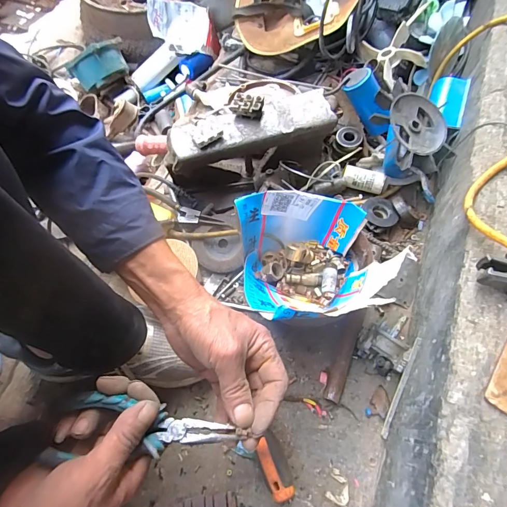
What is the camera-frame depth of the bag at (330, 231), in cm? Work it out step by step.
Edge pixels: (243, 257), (416, 258)
True span across the line of sight ≈ 24.3 cm
Apparent span = √((416 - 243)² + (258 - 257)²) = 173 px
Focal length ≈ 360 px
Depth = focal length × true span / apparent span = 360 × 24.3 / 173 = 50.6 cm
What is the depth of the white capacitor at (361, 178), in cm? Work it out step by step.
Edge pixels: (342, 175), (384, 184)
True span across the line of sight ≈ 7.3 cm
Apparent span = √((384 - 342)² + (184 - 175)²) = 43 px
Depth = focal length × true span / apparent span = 360 × 7.3 / 43 = 61.1 cm
